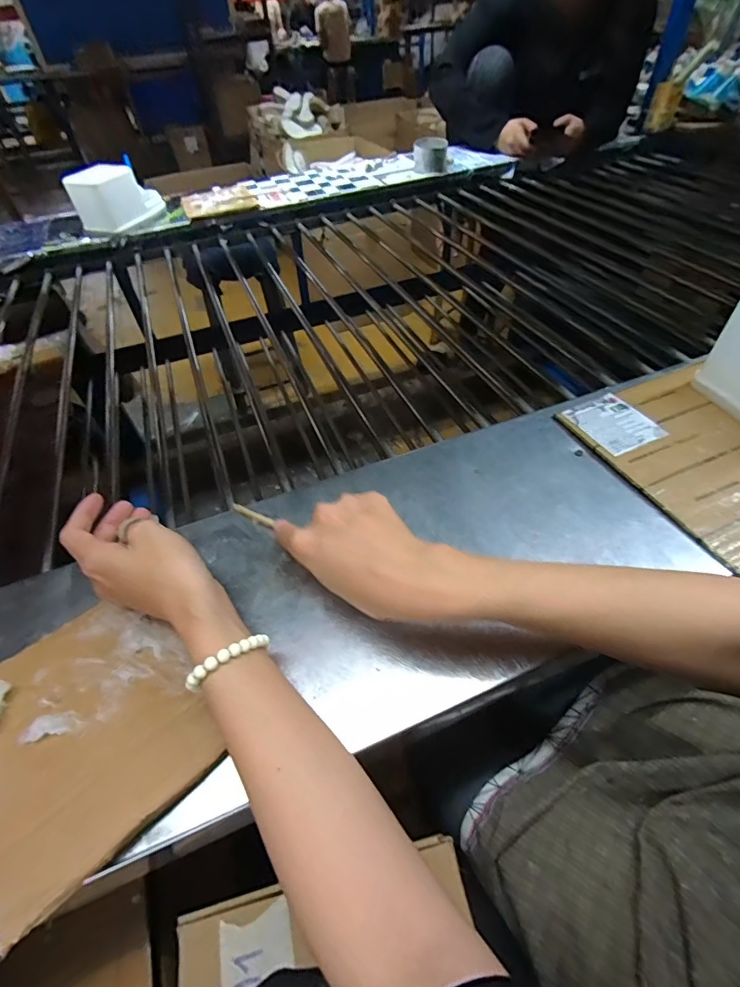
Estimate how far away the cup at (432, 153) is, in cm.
116.2
